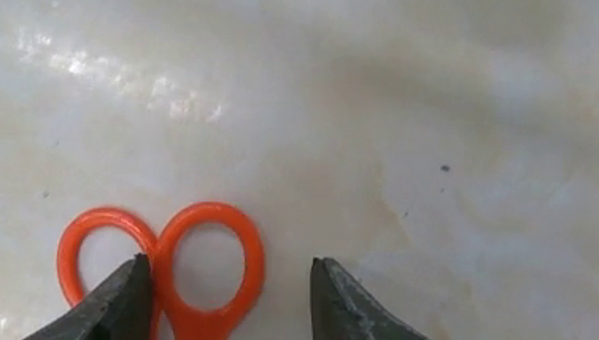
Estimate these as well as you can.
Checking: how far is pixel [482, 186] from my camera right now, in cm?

15.3 cm

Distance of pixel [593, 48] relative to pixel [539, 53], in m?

0.012 m

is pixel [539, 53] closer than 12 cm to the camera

nope

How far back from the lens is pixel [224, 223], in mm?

150 mm

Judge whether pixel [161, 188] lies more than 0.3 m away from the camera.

nope

